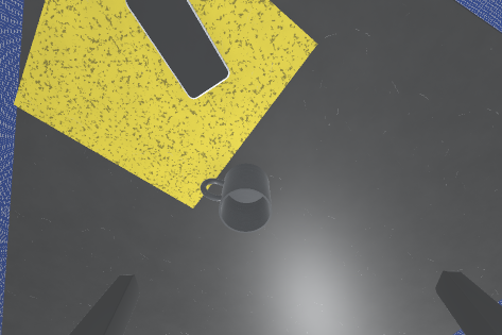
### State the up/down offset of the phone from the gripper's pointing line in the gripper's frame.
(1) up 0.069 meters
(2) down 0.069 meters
(1) up 0.069 meters

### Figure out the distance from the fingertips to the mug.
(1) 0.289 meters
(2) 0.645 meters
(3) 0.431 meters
(3) 0.431 meters

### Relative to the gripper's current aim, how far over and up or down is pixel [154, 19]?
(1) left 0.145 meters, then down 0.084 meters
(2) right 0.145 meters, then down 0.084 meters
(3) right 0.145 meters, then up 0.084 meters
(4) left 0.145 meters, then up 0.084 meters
(4) left 0.145 meters, then up 0.084 meters

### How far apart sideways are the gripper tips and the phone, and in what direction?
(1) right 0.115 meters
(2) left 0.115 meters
(2) left 0.115 meters

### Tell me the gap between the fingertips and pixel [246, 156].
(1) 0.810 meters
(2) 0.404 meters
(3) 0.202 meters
(2) 0.404 meters

